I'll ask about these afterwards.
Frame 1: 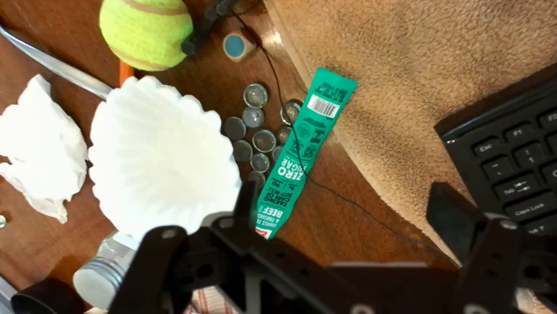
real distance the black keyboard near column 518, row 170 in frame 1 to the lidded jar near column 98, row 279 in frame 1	31.0cm.
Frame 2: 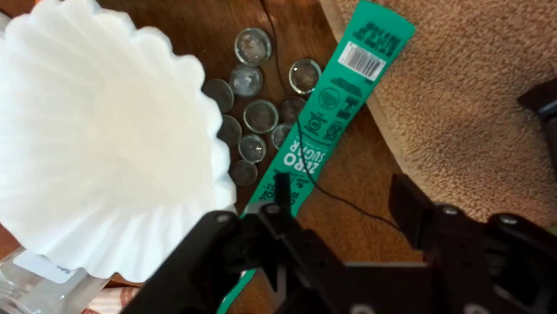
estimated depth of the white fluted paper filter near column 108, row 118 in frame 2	20.2cm.
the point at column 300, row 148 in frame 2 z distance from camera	17.7cm.
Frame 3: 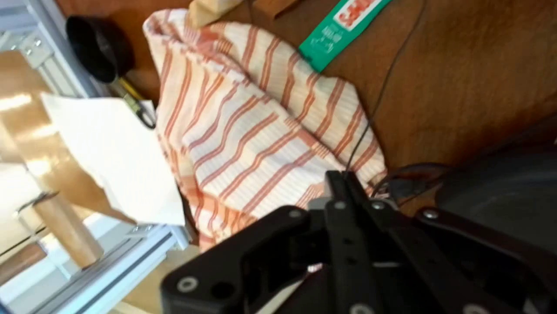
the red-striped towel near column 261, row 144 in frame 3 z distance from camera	34.1cm.
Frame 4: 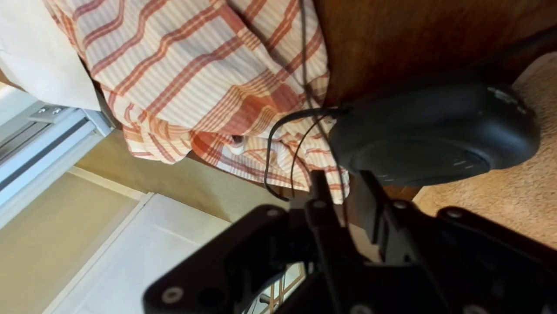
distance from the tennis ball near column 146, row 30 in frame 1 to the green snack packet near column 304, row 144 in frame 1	13.8cm.
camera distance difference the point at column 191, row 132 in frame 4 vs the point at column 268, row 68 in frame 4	6.9cm.
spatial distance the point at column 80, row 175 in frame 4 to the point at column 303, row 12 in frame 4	386.3cm.
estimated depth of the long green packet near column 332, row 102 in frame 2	16.5cm.
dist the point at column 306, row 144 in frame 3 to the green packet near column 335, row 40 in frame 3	10.7cm.
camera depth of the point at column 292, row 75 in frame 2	18.4cm.
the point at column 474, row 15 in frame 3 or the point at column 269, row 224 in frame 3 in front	The point at column 269, row 224 in frame 3.
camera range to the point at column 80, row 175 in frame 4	342.6cm.
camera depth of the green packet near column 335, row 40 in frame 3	29.4cm.
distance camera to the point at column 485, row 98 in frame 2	17.0cm.
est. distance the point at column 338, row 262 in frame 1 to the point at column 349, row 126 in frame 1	14.6cm.
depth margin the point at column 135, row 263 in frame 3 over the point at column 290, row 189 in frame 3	16.5cm.
